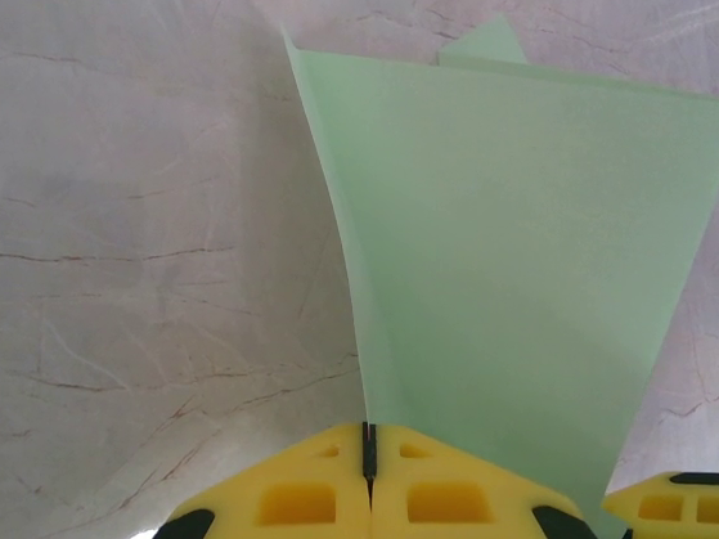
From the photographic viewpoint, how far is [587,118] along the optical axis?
0.156m

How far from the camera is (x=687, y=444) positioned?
199mm

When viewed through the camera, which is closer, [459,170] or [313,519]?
[313,519]

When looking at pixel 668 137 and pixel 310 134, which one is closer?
pixel 310 134

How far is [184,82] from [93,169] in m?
0.024

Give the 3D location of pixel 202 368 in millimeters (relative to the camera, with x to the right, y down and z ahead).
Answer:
(-32, 20, 103)

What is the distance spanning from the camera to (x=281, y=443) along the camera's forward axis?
0.368 ft

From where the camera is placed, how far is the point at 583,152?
15.5cm

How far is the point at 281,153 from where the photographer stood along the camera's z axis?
109mm

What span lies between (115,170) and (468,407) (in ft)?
0.341

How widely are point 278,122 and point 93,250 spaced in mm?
45

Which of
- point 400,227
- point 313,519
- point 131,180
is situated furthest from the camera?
point 400,227

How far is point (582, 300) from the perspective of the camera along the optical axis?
6.38 inches

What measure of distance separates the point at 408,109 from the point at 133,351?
0.268 feet

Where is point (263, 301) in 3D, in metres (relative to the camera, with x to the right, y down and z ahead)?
(-0.021, 0.007, 0.108)

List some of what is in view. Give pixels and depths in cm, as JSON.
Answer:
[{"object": "paper", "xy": [529, 247], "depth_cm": 14.6}]

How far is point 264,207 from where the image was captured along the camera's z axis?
0.107 meters

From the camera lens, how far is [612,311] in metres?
0.171
